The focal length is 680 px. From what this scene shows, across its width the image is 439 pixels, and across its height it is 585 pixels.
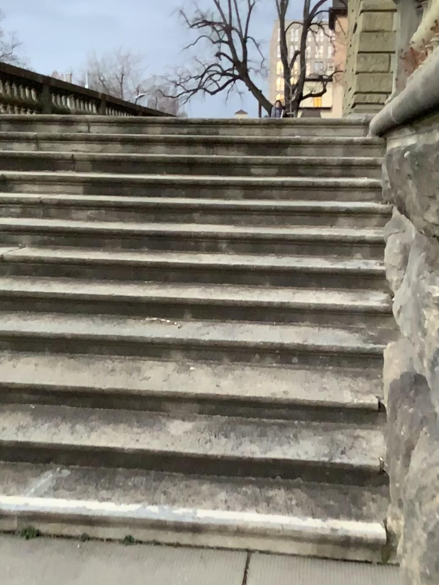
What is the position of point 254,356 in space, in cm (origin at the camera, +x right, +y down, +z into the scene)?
(18, 33, 351)

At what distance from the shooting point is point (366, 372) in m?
3.33

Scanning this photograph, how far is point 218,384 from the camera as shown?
330 cm

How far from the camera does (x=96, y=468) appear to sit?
2.91 m

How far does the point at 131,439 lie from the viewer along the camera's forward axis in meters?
3.00

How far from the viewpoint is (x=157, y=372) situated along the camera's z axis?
3405 mm

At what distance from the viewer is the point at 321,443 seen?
9.69 feet

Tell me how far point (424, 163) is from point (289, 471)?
142 cm

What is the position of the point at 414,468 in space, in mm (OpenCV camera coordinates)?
(605, 546, 2059)

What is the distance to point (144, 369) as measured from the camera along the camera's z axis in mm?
3426

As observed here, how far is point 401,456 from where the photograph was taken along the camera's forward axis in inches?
91.4

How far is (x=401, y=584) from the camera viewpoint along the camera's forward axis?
213 cm

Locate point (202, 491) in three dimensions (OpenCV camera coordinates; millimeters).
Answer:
(-70, 822, 2779)
